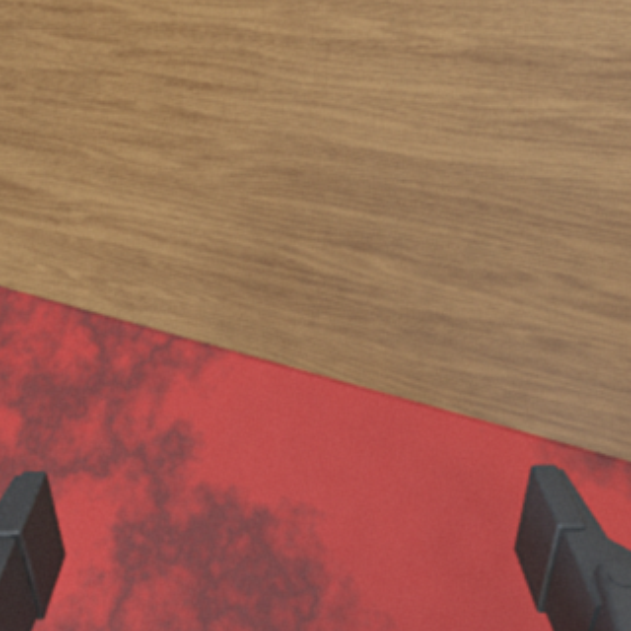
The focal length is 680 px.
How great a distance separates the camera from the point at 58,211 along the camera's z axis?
1.219m

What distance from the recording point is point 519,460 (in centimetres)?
30.7

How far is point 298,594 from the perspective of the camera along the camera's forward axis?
0.319 meters

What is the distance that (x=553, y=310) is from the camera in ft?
3.176

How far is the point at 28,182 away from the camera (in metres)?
1.251

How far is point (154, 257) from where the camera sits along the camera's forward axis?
114.7 centimetres

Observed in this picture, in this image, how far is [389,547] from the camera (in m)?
0.313

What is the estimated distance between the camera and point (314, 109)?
113.2 cm

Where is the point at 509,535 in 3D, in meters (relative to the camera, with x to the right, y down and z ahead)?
(0.083, 0.093, 0.302)

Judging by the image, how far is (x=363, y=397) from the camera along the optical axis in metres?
0.330
